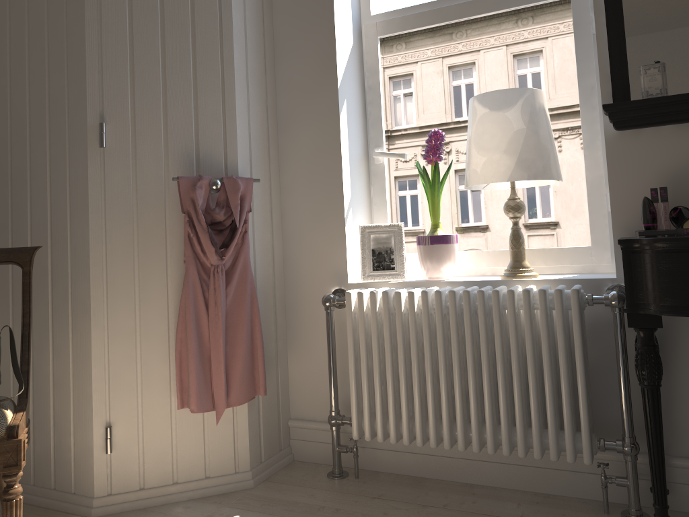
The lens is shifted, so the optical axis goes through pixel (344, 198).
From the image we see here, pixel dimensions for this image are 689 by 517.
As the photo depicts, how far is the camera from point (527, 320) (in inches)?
72.7

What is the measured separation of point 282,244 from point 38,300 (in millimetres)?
914

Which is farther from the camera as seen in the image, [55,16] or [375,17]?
[375,17]

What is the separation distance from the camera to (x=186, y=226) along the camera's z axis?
2.06m

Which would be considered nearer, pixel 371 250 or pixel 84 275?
pixel 84 275

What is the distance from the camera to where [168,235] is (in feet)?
6.93

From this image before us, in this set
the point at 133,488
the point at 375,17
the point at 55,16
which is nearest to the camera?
the point at 133,488

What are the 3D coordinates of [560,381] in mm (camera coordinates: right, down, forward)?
(708, 599, 1949)

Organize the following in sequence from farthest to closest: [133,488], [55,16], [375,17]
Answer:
[375,17] → [55,16] → [133,488]

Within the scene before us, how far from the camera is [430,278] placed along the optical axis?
222 cm

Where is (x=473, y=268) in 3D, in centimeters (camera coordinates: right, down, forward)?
(51, 28, 236)

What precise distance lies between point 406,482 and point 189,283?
3.38 feet

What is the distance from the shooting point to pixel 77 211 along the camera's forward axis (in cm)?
205

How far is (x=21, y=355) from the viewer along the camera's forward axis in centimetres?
175

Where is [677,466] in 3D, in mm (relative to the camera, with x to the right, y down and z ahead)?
(998, 804, 1780)

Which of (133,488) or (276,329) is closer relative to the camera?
(133,488)

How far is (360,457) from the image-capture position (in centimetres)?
223

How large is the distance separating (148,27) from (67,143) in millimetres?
502

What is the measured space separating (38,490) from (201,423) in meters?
0.61

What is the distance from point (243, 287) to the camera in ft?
7.07

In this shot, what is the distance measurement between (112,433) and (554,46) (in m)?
2.09

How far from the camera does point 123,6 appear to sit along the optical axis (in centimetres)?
212

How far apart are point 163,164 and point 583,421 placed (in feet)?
5.28
